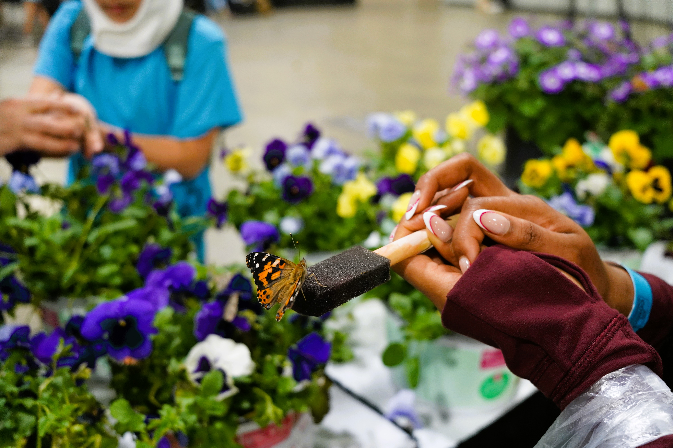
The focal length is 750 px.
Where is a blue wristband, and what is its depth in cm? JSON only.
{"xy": [639, 300], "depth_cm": 57.7}
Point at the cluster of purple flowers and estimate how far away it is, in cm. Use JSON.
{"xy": [577, 64], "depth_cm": 140.0}
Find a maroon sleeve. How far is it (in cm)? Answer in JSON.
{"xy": [543, 322], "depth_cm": 51.3}
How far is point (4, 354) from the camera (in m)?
0.641
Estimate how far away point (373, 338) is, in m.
0.863
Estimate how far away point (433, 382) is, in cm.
75.0
